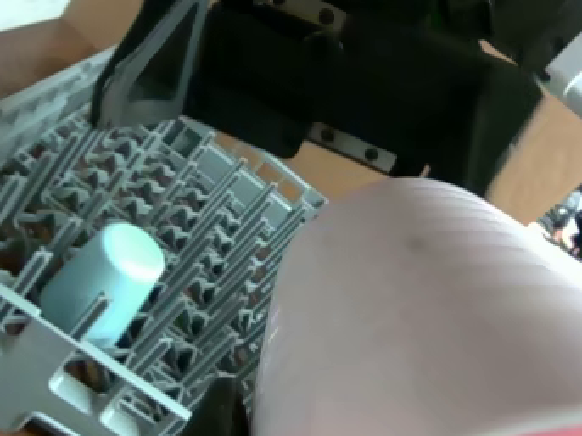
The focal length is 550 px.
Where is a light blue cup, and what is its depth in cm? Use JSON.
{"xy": [117, 267], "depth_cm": 40.0}
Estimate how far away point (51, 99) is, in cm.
56.0
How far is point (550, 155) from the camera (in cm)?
86.5
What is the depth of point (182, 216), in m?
0.676
